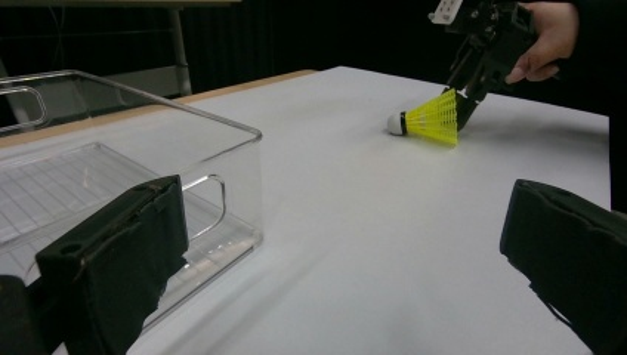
Of the point at x=436, y=268 and the white bench near x=355, y=193, the shallower in depth is the point at x=436, y=268.
From where the picture was taken, the point at x=438, y=210 is about twenty-six centimetres away.
The point at x=252, y=105 is at a depth of forty-seven centimetres.
The direct distance between the point at x=586, y=298 and the white bench near x=355, y=193 works out to twenty-one centimetres.
Between the point at x=331, y=201 and the point at x=342, y=99, the greater distance from the camera belongs to the point at x=342, y=99.
The estimated depth of the point at x=586, y=298 from the camera is seven centimetres.
